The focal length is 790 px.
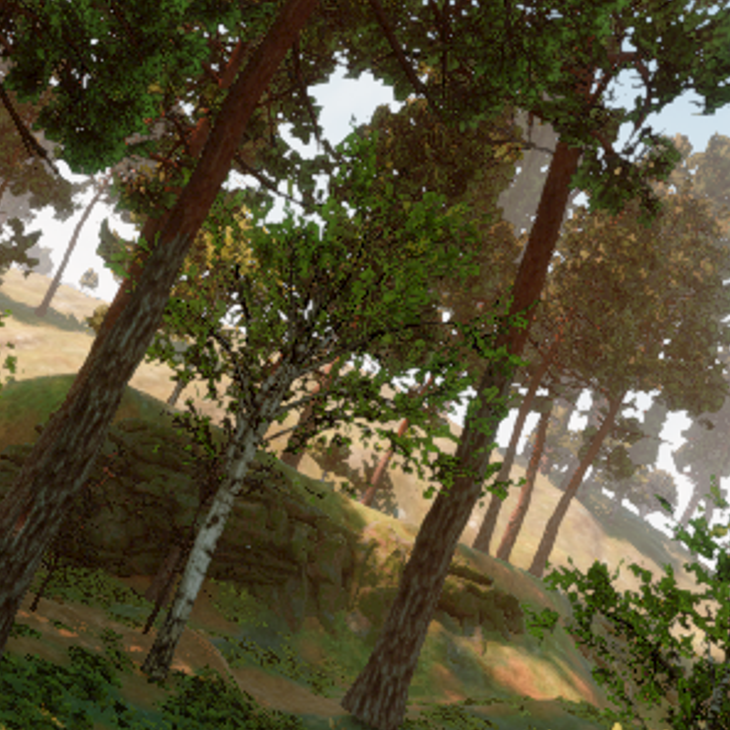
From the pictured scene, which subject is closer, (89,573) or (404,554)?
(89,573)

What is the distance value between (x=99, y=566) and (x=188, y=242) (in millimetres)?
21258

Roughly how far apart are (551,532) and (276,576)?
3357cm

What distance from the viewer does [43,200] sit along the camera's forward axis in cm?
4861

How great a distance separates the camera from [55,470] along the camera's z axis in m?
16.9

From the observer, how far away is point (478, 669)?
4047cm

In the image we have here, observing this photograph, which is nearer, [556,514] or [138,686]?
[138,686]

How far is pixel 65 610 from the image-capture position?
24518 mm

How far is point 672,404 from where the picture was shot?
64.3 meters

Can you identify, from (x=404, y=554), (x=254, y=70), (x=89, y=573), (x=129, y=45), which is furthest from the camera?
(x=404, y=554)

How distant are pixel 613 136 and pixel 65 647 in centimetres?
3272

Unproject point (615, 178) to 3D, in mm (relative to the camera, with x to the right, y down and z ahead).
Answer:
(8080, -6301, 27614)

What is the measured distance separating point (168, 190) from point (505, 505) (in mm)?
61948

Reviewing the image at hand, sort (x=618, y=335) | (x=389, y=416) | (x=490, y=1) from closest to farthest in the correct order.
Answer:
(x=490, y=1) < (x=389, y=416) < (x=618, y=335)

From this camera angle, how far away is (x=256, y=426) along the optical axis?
23373mm

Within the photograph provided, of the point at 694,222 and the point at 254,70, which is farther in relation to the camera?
the point at 694,222

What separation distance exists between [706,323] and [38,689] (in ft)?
201

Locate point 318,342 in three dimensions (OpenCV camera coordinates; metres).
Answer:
(-1.58, -0.71, 24.15)

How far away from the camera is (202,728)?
64.1 ft

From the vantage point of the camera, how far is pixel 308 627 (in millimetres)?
38512

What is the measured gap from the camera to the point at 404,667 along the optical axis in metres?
28.4

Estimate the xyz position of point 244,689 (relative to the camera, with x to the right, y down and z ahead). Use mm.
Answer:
(-4546, 11667, 28746)

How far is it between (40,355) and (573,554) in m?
51.7
